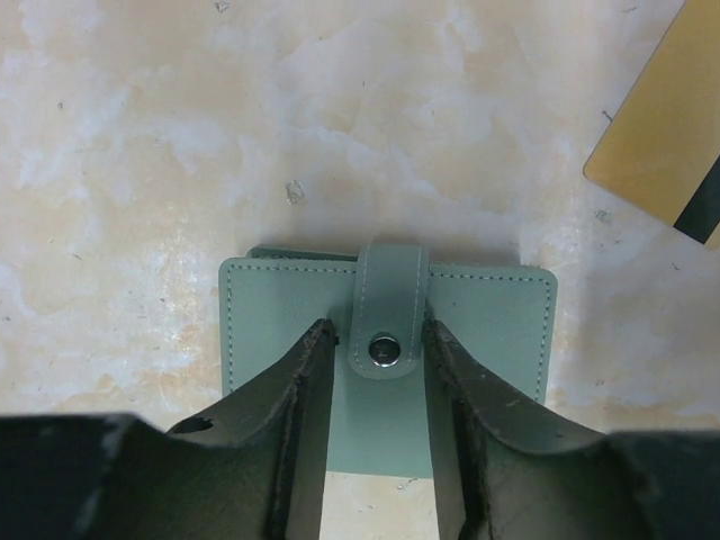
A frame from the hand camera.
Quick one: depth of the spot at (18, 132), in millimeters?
Roughly 168 millimeters.
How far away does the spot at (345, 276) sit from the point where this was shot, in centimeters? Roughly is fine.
Close to 15 centimeters.
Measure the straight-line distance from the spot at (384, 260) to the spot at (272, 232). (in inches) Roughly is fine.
Around 2 inches.
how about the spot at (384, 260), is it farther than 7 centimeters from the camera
Yes.
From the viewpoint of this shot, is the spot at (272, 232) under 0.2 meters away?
Yes.
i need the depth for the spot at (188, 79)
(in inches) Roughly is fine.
Somewhere near 6 inches.
